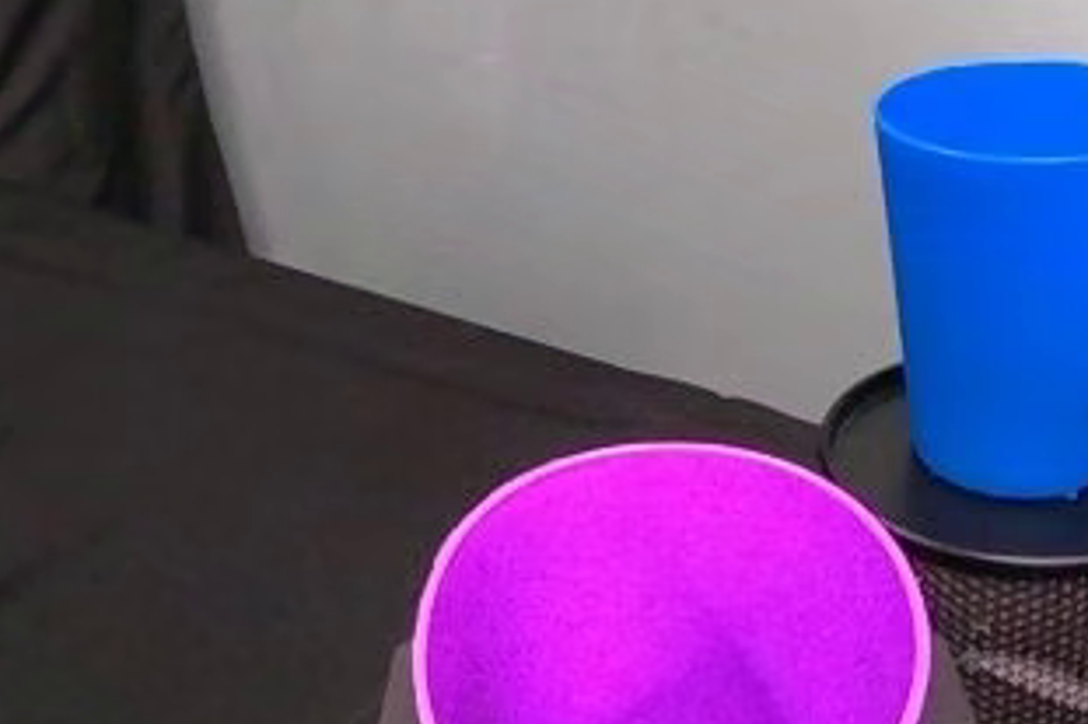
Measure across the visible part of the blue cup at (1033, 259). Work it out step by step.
True size ≈ 10.1 cm
Opposite edges: (1033, 64), (1033, 498)
Size in pixels = 498 − 64 = 434 px
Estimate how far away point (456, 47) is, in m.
0.946
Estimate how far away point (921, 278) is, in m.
0.285
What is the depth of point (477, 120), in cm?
95.8
